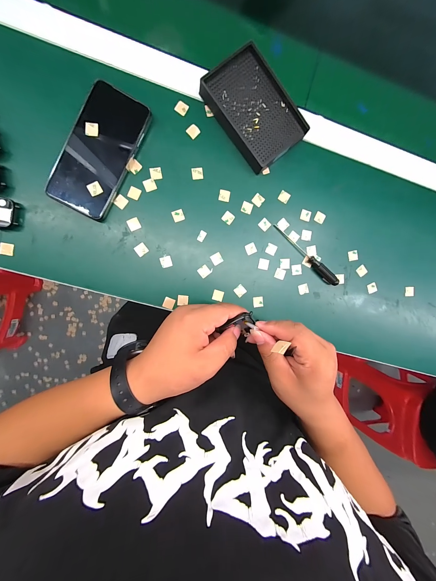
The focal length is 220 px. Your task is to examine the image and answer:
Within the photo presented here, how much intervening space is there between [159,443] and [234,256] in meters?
0.242

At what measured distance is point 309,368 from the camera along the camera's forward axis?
0.700 feet

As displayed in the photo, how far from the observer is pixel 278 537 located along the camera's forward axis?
0.159 meters

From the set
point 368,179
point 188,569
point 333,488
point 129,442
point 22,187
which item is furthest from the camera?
point 368,179

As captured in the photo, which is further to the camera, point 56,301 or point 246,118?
point 56,301

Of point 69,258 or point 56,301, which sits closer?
point 69,258

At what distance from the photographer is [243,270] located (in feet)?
1.074

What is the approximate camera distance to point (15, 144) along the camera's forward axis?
28.4cm

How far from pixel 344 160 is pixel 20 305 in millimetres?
1136

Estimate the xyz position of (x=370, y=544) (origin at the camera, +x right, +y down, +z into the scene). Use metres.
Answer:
(0.130, 0.216, 0.183)

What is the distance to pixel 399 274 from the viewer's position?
0.364m

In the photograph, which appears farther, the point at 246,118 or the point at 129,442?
the point at 246,118

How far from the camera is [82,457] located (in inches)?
7.17

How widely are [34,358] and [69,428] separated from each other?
1002 millimetres

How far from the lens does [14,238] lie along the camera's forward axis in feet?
0.949

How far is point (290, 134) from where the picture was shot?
1.009ft

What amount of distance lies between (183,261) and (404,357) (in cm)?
41.3

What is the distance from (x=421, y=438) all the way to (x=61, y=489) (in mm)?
1062

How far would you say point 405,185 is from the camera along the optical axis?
35.1 cm

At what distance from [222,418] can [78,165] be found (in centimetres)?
36.0

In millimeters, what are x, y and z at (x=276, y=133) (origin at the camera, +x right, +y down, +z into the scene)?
(83, -222, 305)

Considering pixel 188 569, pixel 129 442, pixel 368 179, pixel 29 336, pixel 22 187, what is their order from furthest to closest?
pixel 29 336 > pixel 368 179 > pixel 22 187 > pixel 129 442 > pixel 188 569

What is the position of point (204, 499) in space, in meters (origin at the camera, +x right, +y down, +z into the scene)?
(-0.010, 0.160, 0.164)
